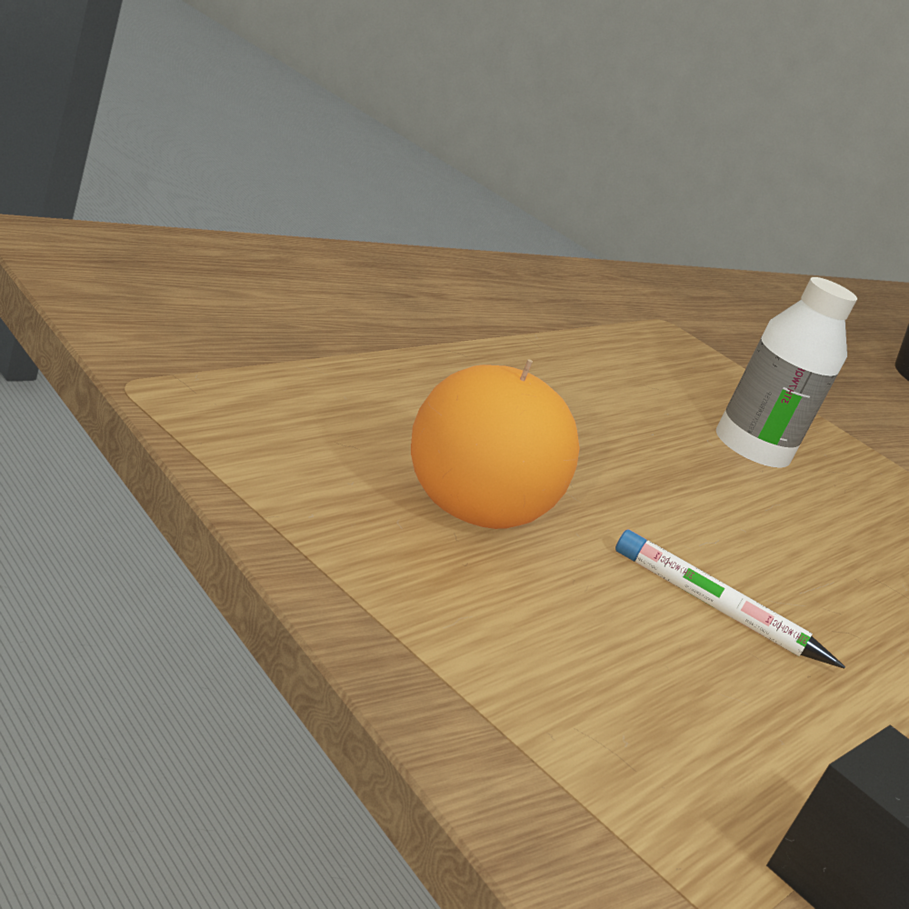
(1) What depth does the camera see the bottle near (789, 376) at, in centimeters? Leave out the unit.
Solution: 80.1
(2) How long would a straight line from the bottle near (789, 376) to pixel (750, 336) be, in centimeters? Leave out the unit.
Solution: 25.6
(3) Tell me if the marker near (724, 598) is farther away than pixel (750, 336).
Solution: No
